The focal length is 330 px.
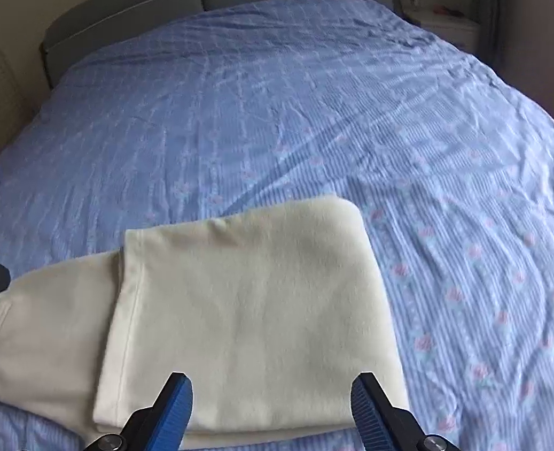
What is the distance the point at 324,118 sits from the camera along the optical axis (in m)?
0.569

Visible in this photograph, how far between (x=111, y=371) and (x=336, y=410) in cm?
22.0

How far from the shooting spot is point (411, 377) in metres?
0.271

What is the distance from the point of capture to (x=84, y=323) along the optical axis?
348 millimetres

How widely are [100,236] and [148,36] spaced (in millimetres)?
1152

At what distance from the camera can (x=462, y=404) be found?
242 mm

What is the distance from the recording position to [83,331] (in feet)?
1.117

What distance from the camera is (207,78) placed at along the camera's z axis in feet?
2.586

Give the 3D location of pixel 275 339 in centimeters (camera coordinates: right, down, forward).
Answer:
(-0.1, 10.6, 29.4)

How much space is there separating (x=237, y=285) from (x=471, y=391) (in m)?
0.266

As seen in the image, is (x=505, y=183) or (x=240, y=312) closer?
(x=240, y=312)

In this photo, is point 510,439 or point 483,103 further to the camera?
point 483,103

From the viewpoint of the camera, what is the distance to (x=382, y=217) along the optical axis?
0.402 metres

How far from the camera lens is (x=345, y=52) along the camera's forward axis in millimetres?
824

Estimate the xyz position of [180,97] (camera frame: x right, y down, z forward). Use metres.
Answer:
(-0.228, -0.318, 0.735)

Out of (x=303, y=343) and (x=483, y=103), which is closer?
(x=303, y=343)

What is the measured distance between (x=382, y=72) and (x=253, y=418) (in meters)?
0.758

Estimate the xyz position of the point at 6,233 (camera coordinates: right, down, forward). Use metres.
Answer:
(-0.585, -0.017, 0.541)

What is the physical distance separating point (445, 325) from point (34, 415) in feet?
1.661

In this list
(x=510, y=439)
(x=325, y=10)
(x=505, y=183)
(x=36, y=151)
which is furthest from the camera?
(x=325, y=10)

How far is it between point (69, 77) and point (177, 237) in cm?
137.4

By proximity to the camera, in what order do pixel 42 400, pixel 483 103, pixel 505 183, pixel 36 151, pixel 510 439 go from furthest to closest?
pixel 36 151, pixel 483 103, pixel 505 183, pixel 42 400, pixel 510 439

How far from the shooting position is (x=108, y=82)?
1.040m
